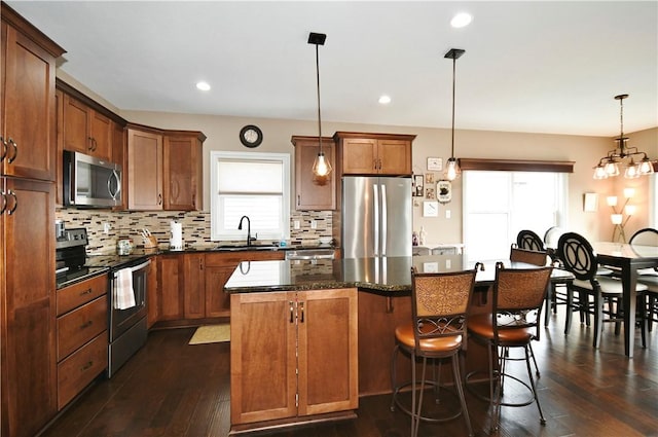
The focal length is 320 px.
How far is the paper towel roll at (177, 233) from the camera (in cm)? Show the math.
Opposite edges: (176, 220), (176, 250)
True size ≈ 37.8 cm
Apparent size = 250 - 220 = 30 px
Distance = focal length × true size / apparent size = 320 × 37.8 / 30 = 403.2 cm
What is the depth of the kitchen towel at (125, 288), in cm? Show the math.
Opposite edges: (123, 268), (124, 309)
True size ≈ 34.5 cm
Apparent size = √((124 - 123)² + (309 - 268)²) = 41 px
Distance = focal length × true size / apparent size = 320 × 34.5 / 41 = 269.3 cm
